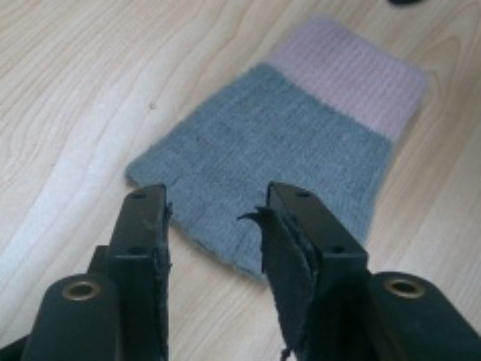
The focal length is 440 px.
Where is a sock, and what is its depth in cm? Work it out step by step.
Pixel: (299, 126)
Endpoints: (237, 79), (367, 232)
Size in the image = sqrt((367 - 237)**2 + (232 - 79)**2) = 201 px
Physical size ~ 10.6 cm
Depth = focal length * physical size / size in the image = 440 * 10.6 / 201 = 23.2 cm
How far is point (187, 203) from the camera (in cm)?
21.1
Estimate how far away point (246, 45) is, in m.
0.261
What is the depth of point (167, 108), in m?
0.239
